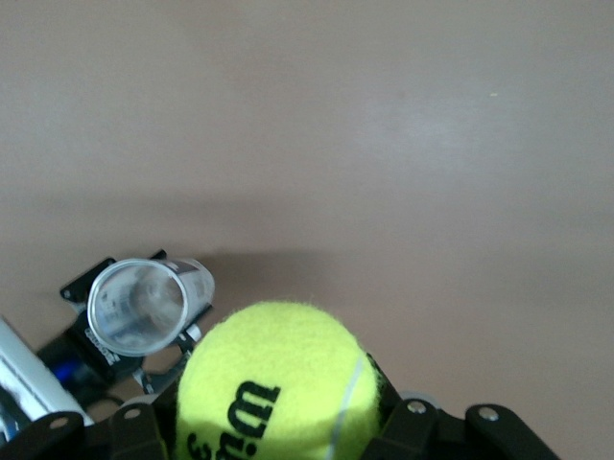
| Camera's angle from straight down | 10° |
